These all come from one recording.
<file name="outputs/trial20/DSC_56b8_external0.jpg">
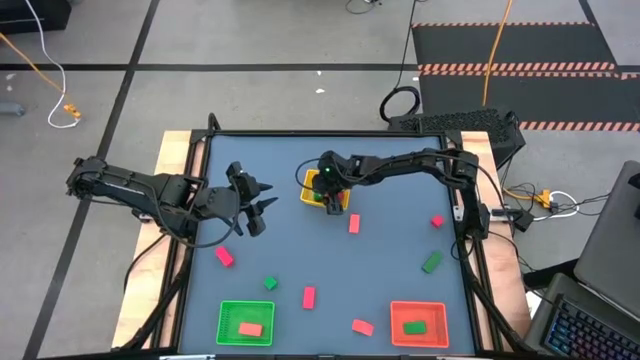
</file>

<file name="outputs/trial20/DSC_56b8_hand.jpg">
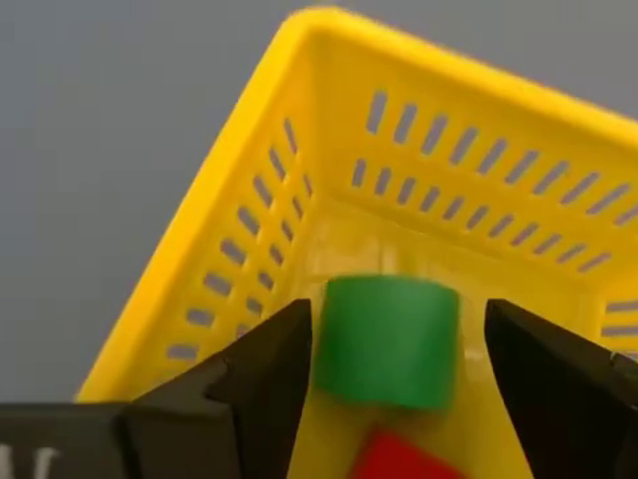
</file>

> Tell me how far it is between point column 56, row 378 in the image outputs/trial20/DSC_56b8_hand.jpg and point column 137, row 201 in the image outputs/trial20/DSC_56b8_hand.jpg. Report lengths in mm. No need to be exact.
I get 45 mm.
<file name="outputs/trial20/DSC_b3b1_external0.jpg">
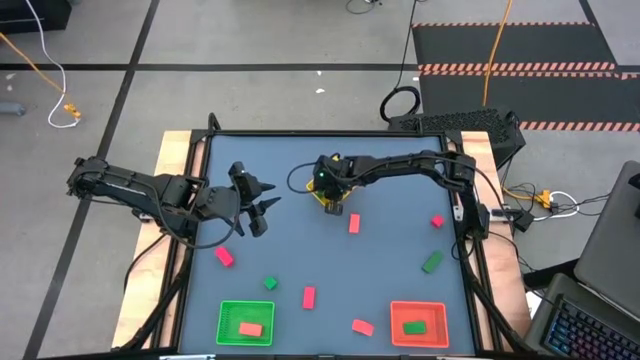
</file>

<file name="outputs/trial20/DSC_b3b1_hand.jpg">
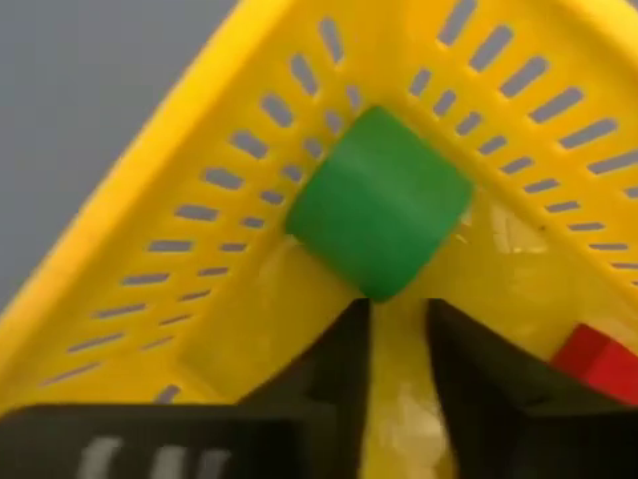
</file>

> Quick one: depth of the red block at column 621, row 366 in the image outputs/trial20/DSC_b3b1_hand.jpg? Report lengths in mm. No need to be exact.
The camera is 103 mm from the red block at column 621, row 366 in the image outputs/trial20/DSC_b3b1_hand.jpg.
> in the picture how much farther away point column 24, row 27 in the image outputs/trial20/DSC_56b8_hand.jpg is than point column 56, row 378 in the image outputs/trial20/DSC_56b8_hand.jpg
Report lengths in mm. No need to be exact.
It's 23 mm deeper.
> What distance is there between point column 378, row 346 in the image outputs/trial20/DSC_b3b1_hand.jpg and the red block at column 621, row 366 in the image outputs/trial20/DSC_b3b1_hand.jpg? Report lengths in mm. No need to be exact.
My estimate is 63 mm.
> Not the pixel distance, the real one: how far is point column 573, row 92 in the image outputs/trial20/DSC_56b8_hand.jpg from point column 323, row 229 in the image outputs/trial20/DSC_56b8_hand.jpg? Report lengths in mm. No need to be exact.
Around 86 mm.
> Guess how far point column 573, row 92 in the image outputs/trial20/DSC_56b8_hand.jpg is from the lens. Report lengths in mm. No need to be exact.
The camera is 124 mm from point column 573, row 92 in the image outputs/trial20/DSC_56b8_hand.jpg.
